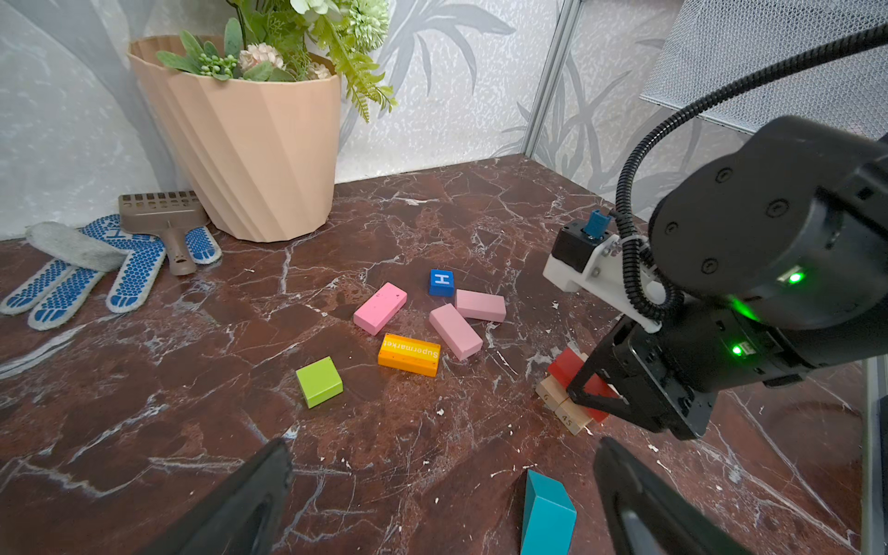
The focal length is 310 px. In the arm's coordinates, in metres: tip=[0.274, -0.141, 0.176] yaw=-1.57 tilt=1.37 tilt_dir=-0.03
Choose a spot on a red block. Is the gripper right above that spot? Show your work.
Red block: at (565, 365)
Going straight down, the gripper lands: below the picture
Gap right in the picture ≈ 0.139 m
Gap up in the picture ≈ 0.140 m
Picture right, in the arm's axes = (cos(yaw), sin(yaw)) = (cos(-1.57), sin(-1.57)) = (0.001, -1.000)
Picture up, in the arm's axes = (-sin(yaw), cos(yaw)) = (1.000, 0.001)
Move = gap right × picture right + gap up × picture up = 0.139 × (0.001, -1.000) + 0.140 × (1.000, 0.001) = (0.140, -0.139) m
New position = tip + move = (0.274, -0.141) + (0.140, -0.139) = (0.414, -0.280) m
Distance to move = √(0.140² + (-0.139)²) = 0.197 m
Lined up (within 0.02 m)? 0.197 ≥ 0.02, so no
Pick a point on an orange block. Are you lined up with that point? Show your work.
Orange block: at (411, 355)
Going straight down, the gripper lands: below the picture
Gap right in the picture ≈ -0.006 m
Gap up in the picture ≈ 0.151 m
Picture right, in the arm's axes = (cos(yaw), sin(yaw)) = (cos(-1.57), sin(-1.57)) = (0.001, -1.000)
Picture up, in the arm's axes = (-sin(yaw), cos(yaw)) = (1.000, 0.001)
Move = gap right × picture right + gap up × picture up = -0.006 × (0.001, -1.000) + 0.151 × (1.000, 0.001) = (0.151, 0.006) m
New position = tip + move = (0.274, -0.141) + (0.151, 0.006) = (0.425, -0.135) m
Distance to move = √(0.151² + 0.006²) = 0.151 m
Lined up (within 0.02 m)? 0.151 ≥ 0.02, so no
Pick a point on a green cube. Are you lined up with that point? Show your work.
Green cube: at (319, 378)
Going straight down, the gripper lands: below the picture
Gap right in the picture ≈ -0.084 m
Gap up in the picture ≈ 0.120 m
Picture right, in the arm's axes = (cos(yaw), sin(yaw)) = (cos(-1.57), sin(-1.57)) = (0.001, -1.000)
Picture up, in the arm's axes = (-sin(yaw), cos(yaw)) = (1.000, 0.001)
Move = gap right × picture right + gap up × picture up = -0.084 × (0.001, -1.000) + 0.120 × (1.000, 0.001) = (0.120, 0.084) m
New position = tip + move = (0.274, -0.141) + (0.120, 0.084) = (0.394, -0.057) m
Distance to move = √(0.120² + 0.084²) = 0.146 m
Lined up (within 0.02 m)? 0.146 ≥ 0.02, so no
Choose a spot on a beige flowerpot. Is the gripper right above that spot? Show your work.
Beige flowerpot: at (254, 135)
Going straight down, the gripper lands: below the picture
Gap right in the picture ≈ -0.183 m
Gap up in the picture ≈ 0.284 m
Picture right, in the arm's axes = (cos(yaw), sin(yaw)) = (cos(-1.57), sin(-1.57)) = (0.001, -1.000)
Picture up, in the arm's axes = (-sin(yaw), cos(yaw)) = (1.000, 0.001)
Move = gap right × picture right + gap up × picture up = -0.183 × (0.001, -1.000) + 0.284 × (1.000, 0.001) = (0.284, 0.183) m
New position = tip + move = (0.274, -0.141) + (0.284, 0.183) = (0.558, 0.042) m
Distance to move = √(0.284² + 0.183²) = 0.338 m
Lined up (within 0.02 m)? 0.338 ≥ 0.02, so no
